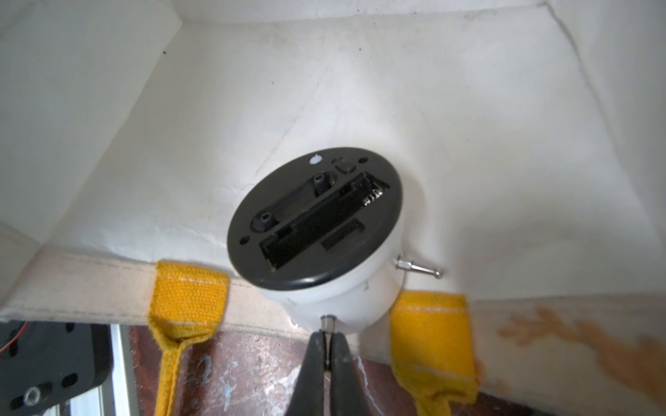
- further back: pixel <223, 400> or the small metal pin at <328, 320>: Pixel <223, 400>
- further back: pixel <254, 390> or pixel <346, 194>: Pixel <254, 390>
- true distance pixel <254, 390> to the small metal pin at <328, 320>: 89 mm
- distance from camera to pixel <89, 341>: 152 mm
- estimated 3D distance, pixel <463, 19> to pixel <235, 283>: 209 mm
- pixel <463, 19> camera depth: 143 mm
